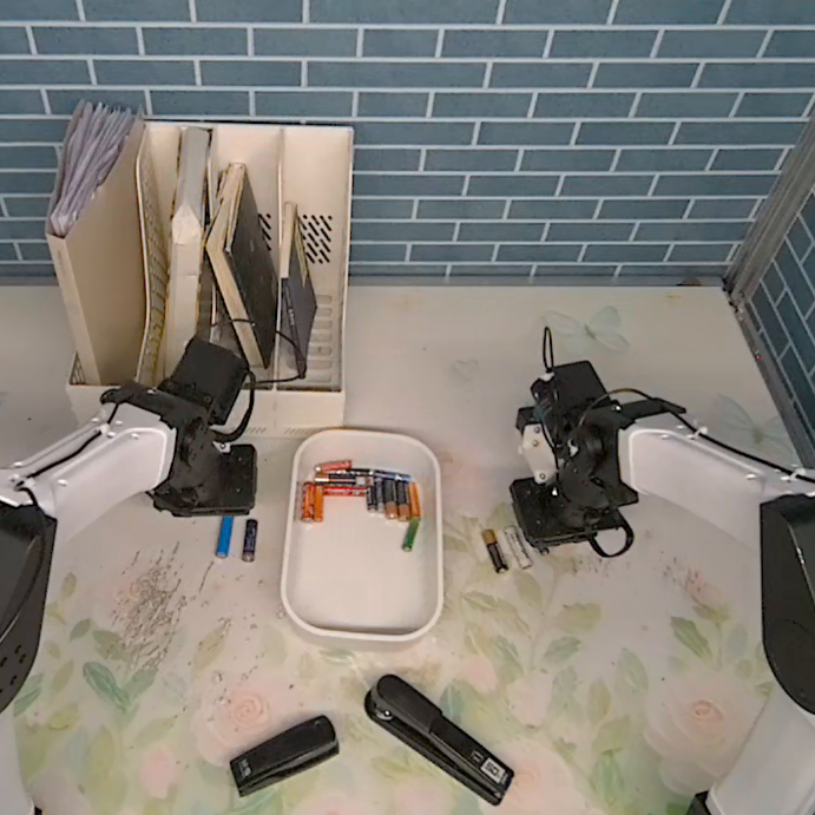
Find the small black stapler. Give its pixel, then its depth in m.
(277, 758), 0.795 m
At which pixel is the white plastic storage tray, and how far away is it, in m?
(368, 586), 0.946 m
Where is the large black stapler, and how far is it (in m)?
(444, 741), 0.808 m
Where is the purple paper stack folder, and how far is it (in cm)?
(97, 138), 95.8 cm
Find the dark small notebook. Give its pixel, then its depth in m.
(301, 297), 1.169 m
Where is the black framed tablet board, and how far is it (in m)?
(240, 224), 0.995 m
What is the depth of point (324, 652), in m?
0.893
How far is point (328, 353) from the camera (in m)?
1.158
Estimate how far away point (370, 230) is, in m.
1.192
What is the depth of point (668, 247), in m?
1.242
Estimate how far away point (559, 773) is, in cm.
82.6
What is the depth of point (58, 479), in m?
0.565
